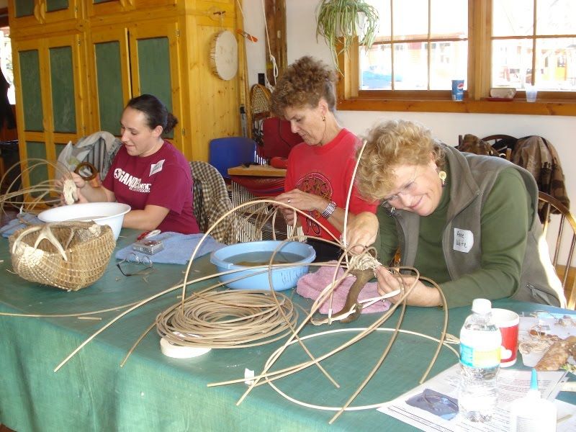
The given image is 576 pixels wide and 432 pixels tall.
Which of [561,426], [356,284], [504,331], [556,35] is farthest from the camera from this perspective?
[556,35]

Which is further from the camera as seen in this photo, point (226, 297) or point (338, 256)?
point (338, 256)

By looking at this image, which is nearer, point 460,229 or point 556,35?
point 460,229

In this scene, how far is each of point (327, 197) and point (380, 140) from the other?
82cm

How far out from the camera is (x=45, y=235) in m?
1.81

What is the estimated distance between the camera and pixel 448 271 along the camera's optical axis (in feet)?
6.15

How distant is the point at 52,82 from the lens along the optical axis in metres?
5.85

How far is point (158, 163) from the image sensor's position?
2836 mm

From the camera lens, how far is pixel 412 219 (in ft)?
6.36

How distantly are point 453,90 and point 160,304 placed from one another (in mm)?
2881

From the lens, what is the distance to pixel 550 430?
946 mm

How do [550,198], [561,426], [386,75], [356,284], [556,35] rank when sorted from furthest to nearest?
[386,75] → [556,35] → [550,198] → [356,284] → [561,426]

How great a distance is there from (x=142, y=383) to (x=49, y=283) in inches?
24.4

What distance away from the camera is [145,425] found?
139 cm

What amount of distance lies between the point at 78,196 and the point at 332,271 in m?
1.41

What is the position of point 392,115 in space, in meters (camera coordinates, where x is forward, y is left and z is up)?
(4.29, -0.71, 0.68)

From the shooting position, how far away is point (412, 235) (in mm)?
1938

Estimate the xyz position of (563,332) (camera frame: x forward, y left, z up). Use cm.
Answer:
(142, -62, -26)

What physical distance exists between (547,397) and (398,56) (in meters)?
3.52

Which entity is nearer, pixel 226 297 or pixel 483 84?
pixel 226 297

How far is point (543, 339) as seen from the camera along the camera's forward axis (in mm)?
1371

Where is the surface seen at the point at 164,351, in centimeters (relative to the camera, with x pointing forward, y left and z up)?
(141, 28, -30)

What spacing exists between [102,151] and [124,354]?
9.68 feet
